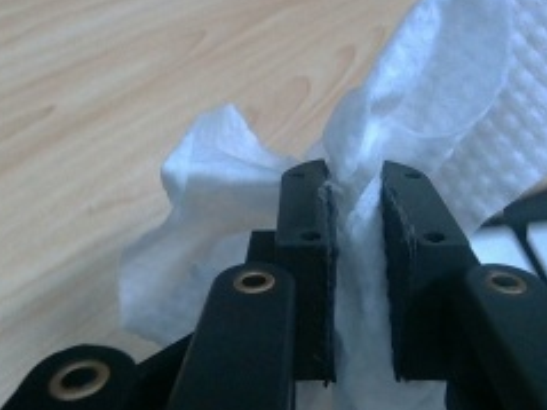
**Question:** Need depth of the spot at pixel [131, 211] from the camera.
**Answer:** About 208 mm from the camera.

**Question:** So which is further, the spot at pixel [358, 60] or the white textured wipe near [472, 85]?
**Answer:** That would be the spot at pixel [358, 60].

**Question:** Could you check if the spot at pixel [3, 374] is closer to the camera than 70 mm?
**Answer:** No

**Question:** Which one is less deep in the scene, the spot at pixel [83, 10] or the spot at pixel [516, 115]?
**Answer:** That would be the spot at pixel [516, 115].

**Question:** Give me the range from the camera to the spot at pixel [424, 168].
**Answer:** 108 mm from the camera.

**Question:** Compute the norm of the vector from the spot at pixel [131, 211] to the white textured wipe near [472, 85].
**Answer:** Estimated: 147 mm.

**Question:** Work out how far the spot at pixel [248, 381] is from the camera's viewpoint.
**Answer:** Depth: 55 mm.

